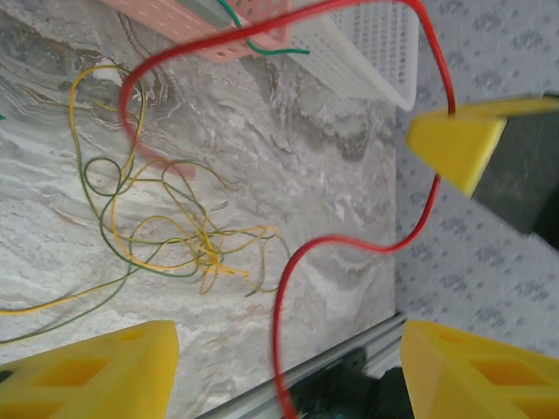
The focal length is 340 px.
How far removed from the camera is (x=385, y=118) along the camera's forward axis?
66.8 cm

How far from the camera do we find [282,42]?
0.287 m

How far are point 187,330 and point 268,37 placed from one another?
0.260m

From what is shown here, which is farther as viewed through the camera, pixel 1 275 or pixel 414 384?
pixel 1 275

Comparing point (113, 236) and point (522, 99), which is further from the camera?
point (113, 236)

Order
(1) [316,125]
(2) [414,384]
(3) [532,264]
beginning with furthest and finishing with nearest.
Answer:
(3) [532,264], (1) [316,125], (2) [414,384]

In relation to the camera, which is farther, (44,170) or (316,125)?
(316,125)

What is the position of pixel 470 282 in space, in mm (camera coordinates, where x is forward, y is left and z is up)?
(674, -369, -143)

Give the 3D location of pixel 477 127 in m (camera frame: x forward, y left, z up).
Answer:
(0.143, -0.081, 0.035)

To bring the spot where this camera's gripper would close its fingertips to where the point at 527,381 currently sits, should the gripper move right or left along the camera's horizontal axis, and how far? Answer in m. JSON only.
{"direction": "right", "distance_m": 0.046}

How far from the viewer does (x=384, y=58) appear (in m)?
0.501

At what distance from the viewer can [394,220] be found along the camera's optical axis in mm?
698

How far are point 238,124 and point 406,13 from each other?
1.089 ft

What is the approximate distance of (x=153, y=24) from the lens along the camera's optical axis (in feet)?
0.884

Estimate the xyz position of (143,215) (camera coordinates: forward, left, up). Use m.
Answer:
(0.276, 0.113, -0.004)

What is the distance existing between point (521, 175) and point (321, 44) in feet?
0.896

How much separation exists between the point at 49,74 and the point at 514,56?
2.470 feet

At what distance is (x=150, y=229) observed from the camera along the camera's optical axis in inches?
11.03

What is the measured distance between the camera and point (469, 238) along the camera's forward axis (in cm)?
67.8

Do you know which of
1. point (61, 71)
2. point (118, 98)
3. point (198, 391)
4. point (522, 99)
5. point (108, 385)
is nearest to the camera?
point (108, 385)

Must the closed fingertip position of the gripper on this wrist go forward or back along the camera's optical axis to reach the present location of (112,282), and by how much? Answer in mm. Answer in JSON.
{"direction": "forward", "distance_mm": 144}

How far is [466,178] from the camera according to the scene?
14.9cm

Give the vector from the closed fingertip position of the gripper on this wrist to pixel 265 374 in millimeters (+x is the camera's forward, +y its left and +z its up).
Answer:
(295, 22, -151)

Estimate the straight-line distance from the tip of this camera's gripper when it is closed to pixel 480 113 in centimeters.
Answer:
13.4

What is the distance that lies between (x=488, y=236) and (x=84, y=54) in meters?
0.700

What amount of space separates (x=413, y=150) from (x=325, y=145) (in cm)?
33.2

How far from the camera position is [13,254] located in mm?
209
